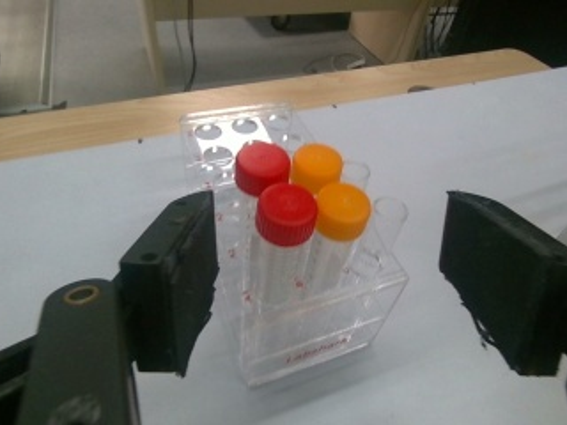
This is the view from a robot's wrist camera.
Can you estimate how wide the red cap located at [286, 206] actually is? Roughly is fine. The red cap located at [286, 206]: about 2 cm.
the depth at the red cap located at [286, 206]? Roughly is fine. The depth is 13 cm.
